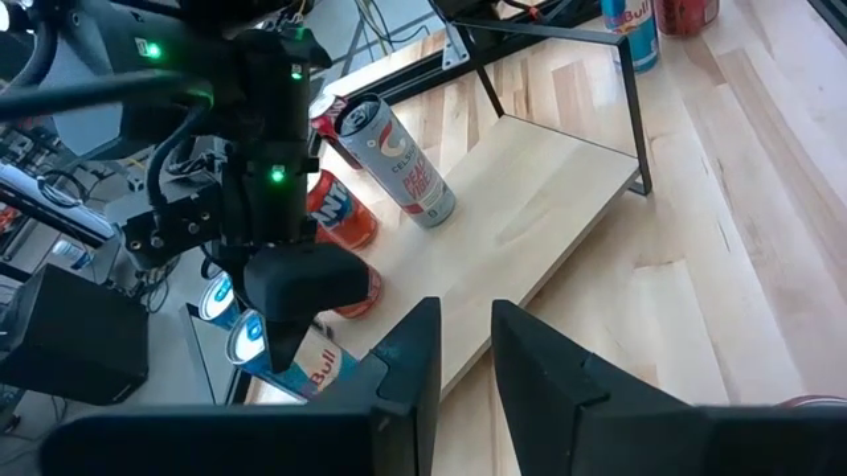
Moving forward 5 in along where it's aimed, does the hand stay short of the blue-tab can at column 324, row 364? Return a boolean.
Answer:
true
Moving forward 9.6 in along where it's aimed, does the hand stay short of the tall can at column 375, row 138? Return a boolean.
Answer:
true
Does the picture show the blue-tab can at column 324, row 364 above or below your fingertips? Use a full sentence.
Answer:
In the picture, the blue-tab can at column 324, row 364 is below the fingertips.
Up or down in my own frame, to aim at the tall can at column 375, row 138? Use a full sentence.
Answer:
In the gripper's camera frame, the direction toward the tall can at column 375, row 138 is up.
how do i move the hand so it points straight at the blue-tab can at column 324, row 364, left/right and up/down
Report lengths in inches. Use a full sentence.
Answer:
Depth aside, aligning with the blue-tab can at column 324, row 364 needs a move of 3.5 in to the left and 5.7 in down.
